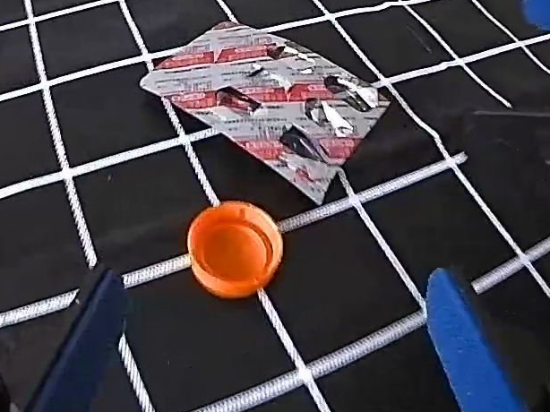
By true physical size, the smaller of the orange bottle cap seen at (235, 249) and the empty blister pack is the orange bottle cap.
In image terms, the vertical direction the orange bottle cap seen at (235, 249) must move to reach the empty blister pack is up.
